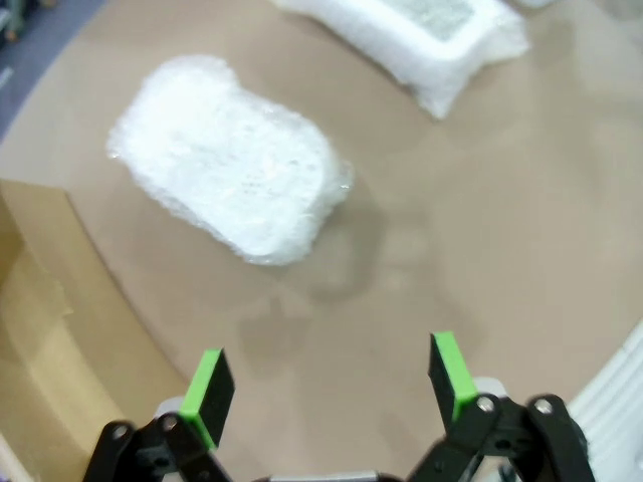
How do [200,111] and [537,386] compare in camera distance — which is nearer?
[200,111]

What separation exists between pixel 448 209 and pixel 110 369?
257 mm

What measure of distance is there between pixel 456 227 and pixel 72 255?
0.29 metres

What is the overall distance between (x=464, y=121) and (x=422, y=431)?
0.23 meters

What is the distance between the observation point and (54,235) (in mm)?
236

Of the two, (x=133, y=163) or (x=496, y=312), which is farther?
(x=496, y=312)

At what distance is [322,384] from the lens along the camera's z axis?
257mm

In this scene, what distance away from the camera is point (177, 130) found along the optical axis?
7.80 inches

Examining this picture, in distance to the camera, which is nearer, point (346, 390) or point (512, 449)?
point (512, 449)

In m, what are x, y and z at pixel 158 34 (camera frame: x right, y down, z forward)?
(-0.156, -0.198, 0.275)

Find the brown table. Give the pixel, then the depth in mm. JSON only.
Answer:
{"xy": [482, 201], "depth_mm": 242}

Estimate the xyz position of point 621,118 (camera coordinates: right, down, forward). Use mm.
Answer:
(254, -110, 223)

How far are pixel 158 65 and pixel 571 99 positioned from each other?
0.35 metres

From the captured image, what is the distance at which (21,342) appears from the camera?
293 mm

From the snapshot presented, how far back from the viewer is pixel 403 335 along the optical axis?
25.0cm

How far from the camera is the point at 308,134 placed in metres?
0.20

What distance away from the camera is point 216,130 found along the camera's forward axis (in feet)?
0.66

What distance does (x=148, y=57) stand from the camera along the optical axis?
0.28 metres
